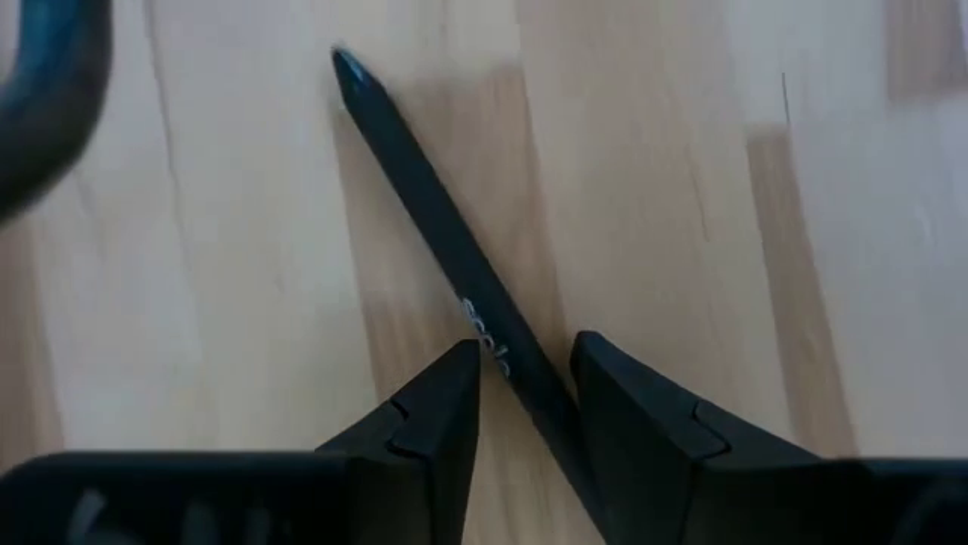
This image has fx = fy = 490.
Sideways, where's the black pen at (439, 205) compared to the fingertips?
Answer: 1.8 cm to the left
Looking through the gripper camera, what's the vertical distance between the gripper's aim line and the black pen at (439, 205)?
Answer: 3.8 cm up
